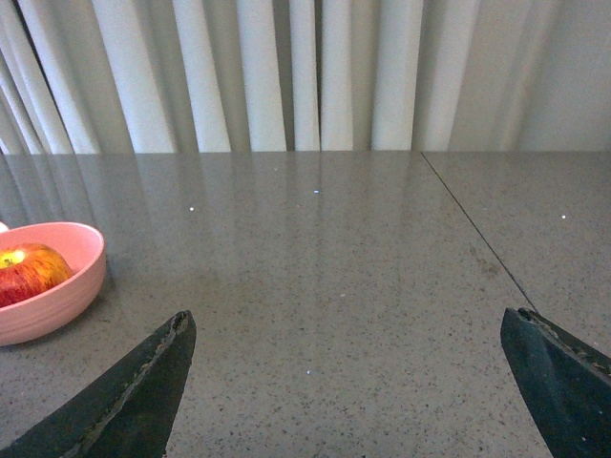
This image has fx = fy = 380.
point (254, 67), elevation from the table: 149 millimetres.
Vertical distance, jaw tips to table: 154 millimetres.
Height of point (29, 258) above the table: 58 millimetres.
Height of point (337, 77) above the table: 132 millimetres.
